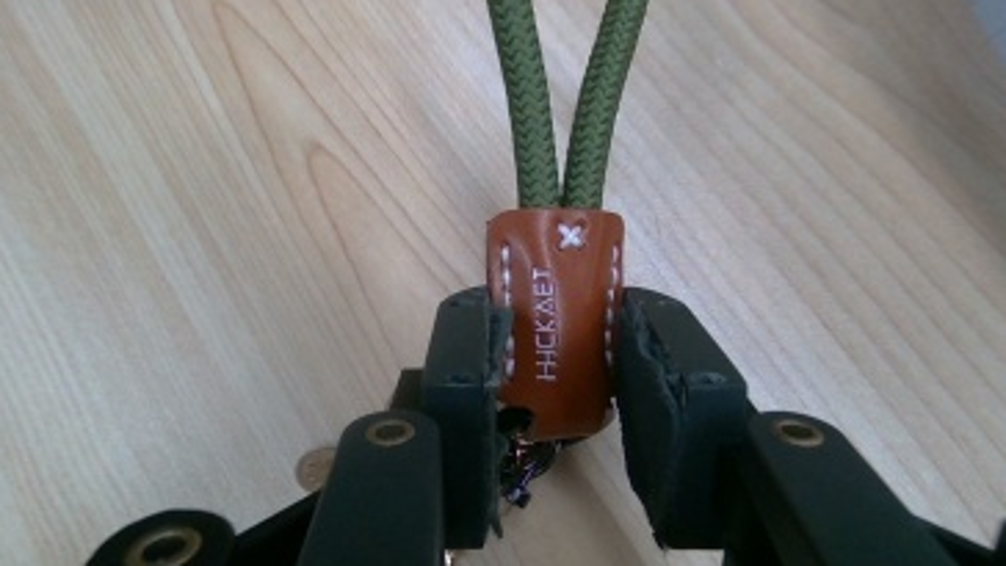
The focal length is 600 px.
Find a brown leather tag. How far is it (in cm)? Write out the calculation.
Pixel: (554, 247)
Opposite edges: (555, 211), (555, 437)
Size in pixels = 437 − 211 = 226 px
Real size ≈ 3.5 cm
Depth = focal length × real size ÷ size in pixels = 600 × 3.5 ÷ 226 = 9.3 cm
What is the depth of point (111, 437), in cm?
13.8
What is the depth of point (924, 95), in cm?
14.5
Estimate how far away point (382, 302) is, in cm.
14.1
